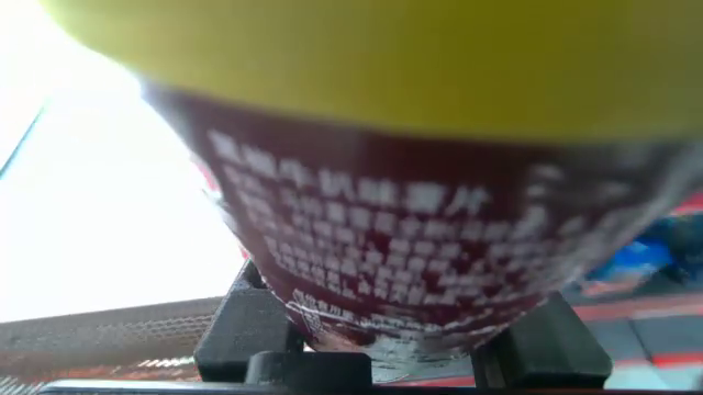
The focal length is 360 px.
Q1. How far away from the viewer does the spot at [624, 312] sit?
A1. 0.299 m

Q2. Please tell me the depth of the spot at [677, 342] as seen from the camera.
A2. 0.293 m

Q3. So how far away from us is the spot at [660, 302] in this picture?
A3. 0.301 m

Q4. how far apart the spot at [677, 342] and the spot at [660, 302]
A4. 0.032 m

